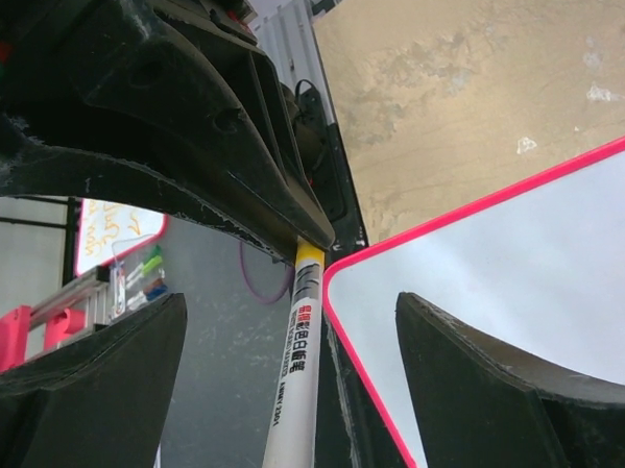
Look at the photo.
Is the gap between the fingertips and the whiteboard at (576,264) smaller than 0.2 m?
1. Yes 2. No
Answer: 1.
